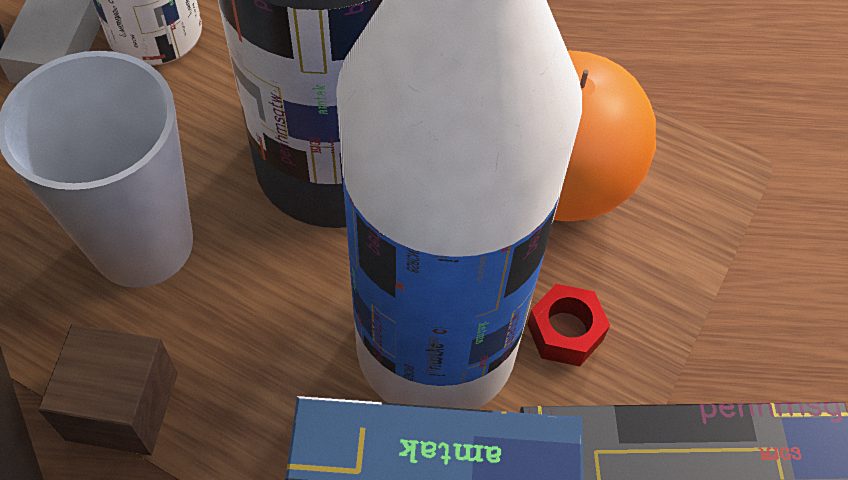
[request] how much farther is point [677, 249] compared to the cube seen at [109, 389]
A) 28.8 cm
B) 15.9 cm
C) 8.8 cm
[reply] C
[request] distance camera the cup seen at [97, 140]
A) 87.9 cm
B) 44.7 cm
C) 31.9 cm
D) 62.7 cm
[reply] B
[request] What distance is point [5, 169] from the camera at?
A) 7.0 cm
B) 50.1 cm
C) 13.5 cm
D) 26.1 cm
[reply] B
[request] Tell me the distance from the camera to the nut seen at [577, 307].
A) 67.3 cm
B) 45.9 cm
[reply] B
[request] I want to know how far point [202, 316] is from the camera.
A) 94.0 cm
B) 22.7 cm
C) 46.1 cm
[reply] C
